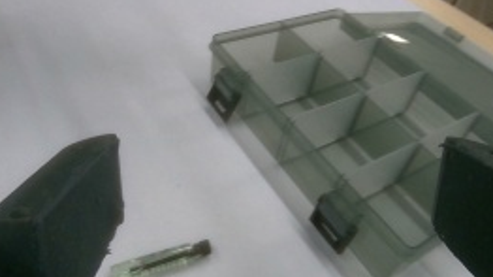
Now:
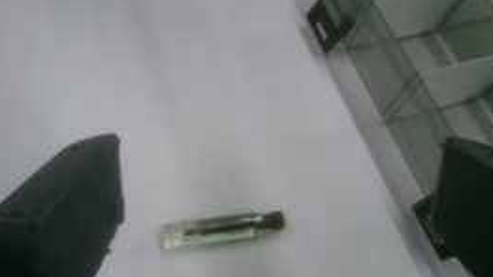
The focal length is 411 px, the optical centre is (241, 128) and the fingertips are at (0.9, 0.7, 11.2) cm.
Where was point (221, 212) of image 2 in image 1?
[158, 248]
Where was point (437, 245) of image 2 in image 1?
[333, 244]
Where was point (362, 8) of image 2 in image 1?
[244, 84]
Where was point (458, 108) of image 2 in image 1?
[333, 147]
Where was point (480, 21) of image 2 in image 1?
[338, 85]
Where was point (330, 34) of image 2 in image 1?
[226, 108]
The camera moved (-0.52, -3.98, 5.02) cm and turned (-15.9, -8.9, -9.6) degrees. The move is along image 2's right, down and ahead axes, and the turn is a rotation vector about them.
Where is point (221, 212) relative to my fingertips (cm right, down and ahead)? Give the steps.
Match in image 1: (158, 248)
Lens distortion: small
Corrected for the turn = (158, 248) rotated by (15.9, 8.9, 9.6) degrees = (216, 121)
Disparity in y = 121 - 212 = -91 px
Pixels from centre = 121 - 128 = -7 px
Depth = (focal length · move down - pixels from centre · move ahead) / disparity = (411 · (-3.98) - (-7) · 5.02) / (-91) = (-1635.78 - (-35.14)) / (-91) = -1600.64 / (-91) = 17.6 cm
Right of the camera = (x - centre x) · depth / focal length = (221 - 241) · 17.6 / 411 = -0.9 cm
Down from the camera = (y - centre y) · depth / focal length = (212 - 128) · 17.6 / 411 = 3.6 cm
From the fingertips = (right, down, depth) - fingertips = (-0.9, 3.6, 17.6) - (0.9, 0.7, 11.2) = (-1.8, 2.9, 6.4) cm
If I closed now, would that point be between the fingertips? no
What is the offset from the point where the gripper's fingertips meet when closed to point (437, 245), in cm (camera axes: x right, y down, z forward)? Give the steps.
Match in image 1: (333, 244)
Lens distortion: small
Corrected for the turn = (333, 244) rotated by (15.9, 8.9, 9.6) degrees = (386, 149)
Disparity in y = 149 - 245 = -96 px
Pixels from centre = 149 - 128 = 21 px
Depth = (focal length · move down - pixels from centre · move ahead) / disparity = (411 · (-3.98) - 21 · 5.02) / (-96) = (-1635.78 - 105.42) / (-96) = -1741.2 / (-96) = 18.1 cm
Right of the camera = (x - centre x) · depth / focal length = (437 - 241) · 18.1 / 411 = 8.6 cm
Down from the camera = (y - centre y) · depth / focal length = (245 - 128) · 18.1 / 411 = 5.2 cm
From the fingertips = (right, down, depth) - fingertips = (8.6, 5.2, 18.1) - (0.9, 0.7, 11.2) = (7.7, 4.5, 6.9) cm
If I closed now, would that point be between the fingertips? no
